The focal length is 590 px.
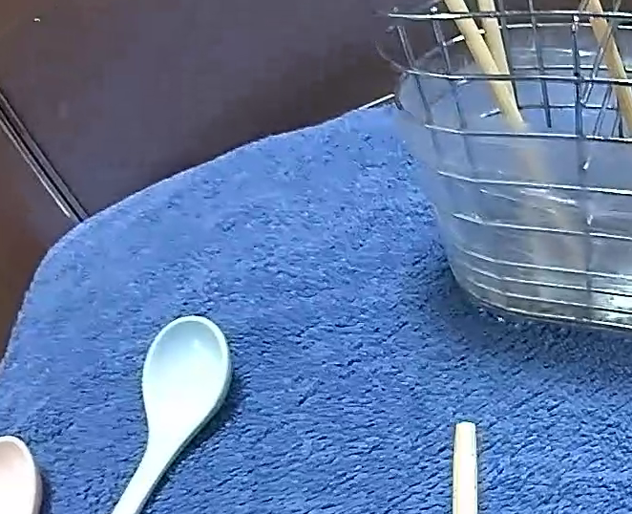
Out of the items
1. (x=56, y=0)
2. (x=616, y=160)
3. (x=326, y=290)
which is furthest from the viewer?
(x=56, y=0)

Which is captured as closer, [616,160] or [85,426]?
[616,160]

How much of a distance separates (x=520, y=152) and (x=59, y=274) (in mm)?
347

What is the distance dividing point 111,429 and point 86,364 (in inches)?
2.25

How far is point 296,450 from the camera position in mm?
223

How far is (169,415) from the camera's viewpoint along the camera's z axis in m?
0.249

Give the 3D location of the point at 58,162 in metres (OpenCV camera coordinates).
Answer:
(-0.199, -0.080, 0.419)

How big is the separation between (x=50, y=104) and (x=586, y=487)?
0.412 meters

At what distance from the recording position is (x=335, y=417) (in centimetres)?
22.7

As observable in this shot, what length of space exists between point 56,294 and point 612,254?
0.353 meters

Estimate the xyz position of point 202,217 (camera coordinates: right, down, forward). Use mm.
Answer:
(-73, -27, 374)

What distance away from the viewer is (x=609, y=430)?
17.8cm

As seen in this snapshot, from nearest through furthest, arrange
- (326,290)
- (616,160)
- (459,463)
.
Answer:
(459,463)
(616,160)
(326,290)

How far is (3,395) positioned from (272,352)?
0.205 meters

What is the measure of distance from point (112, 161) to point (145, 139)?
3.0cm

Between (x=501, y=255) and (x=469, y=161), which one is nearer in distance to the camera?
(x=469, y=161)

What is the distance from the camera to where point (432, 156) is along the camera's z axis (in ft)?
0.628

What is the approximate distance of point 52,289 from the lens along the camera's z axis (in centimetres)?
39.7

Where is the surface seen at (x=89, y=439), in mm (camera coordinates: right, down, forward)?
(-120, 84, 276)

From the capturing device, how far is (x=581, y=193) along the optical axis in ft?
0.544

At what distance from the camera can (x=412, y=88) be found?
0.191 meters

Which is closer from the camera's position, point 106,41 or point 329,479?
point 329,479

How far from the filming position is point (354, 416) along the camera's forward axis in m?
0.224
